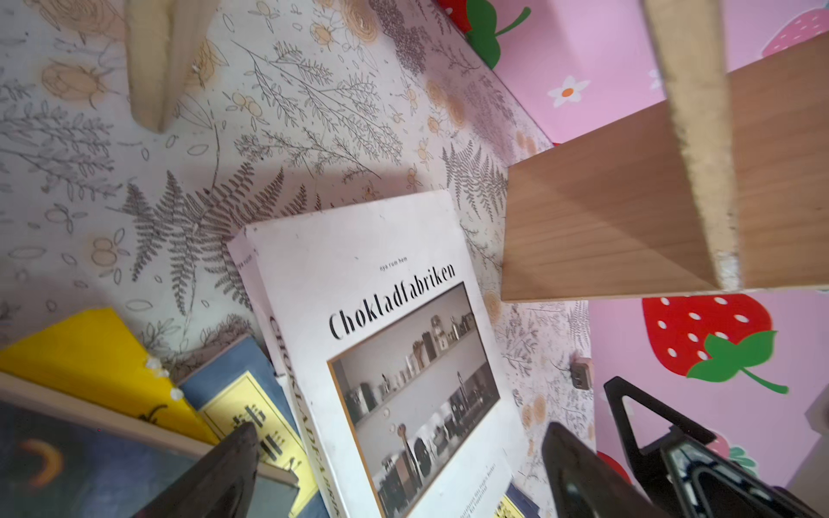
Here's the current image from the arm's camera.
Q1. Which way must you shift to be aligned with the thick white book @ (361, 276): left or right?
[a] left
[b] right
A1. a

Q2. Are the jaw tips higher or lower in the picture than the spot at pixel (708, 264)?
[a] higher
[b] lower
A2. b

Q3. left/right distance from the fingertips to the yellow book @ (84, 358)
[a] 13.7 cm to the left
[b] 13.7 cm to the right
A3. a

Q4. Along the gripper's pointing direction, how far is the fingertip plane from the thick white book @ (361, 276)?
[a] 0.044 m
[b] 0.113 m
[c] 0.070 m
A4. b

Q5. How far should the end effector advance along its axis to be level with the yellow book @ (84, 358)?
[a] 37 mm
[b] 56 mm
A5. a

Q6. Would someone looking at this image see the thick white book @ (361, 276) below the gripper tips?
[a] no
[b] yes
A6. a

